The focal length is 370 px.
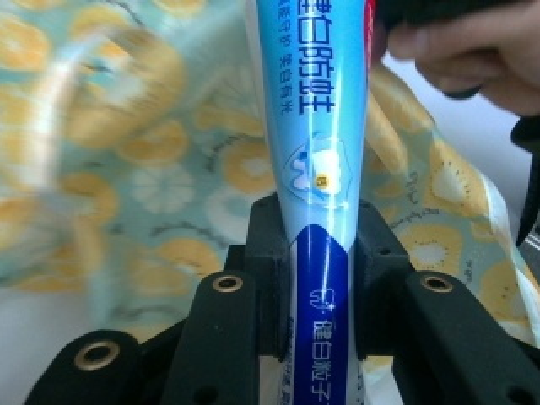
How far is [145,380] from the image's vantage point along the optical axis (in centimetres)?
6.3

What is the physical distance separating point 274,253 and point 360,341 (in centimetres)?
2.7

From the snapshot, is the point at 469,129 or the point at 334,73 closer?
the point at 334,73

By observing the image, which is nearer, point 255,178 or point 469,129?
point 255,178

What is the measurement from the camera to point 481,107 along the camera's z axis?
37.6 cm

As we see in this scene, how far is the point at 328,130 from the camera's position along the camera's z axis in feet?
0.274

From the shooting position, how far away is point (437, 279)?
0.073 m

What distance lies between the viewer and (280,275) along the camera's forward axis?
0.263 ft

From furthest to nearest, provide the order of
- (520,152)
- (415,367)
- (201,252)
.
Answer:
(520,152)
(201,252)
(415,367)

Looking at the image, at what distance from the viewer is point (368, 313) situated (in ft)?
0.260

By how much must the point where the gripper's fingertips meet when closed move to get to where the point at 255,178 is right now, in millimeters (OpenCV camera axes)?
(-22, -25, 155)

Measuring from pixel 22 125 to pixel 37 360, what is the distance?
0.476 ft

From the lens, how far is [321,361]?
0.080m

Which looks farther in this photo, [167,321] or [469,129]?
[469,129]

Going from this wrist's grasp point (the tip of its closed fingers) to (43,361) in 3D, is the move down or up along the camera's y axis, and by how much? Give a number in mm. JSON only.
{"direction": "down", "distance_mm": 71}

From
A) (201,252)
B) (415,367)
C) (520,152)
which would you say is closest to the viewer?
(415,367)

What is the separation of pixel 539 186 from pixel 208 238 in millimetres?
309

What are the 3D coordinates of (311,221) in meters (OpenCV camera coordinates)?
(0.009, 0.004, 0.083)

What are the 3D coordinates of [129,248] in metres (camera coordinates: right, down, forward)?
(-0.084, 0.028, 0.221)

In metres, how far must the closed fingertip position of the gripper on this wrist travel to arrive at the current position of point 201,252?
0.131

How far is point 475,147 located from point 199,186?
261 mm

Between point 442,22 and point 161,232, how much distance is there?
188mm

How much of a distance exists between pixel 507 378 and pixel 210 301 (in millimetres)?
47

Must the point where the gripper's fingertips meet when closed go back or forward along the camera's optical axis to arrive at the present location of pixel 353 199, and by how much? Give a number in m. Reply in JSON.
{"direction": "back", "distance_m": 0.028}

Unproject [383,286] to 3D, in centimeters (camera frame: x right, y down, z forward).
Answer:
(2.5, 1.8, 7.8)

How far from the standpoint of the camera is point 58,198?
0.225m

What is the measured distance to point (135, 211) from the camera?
0.768ft
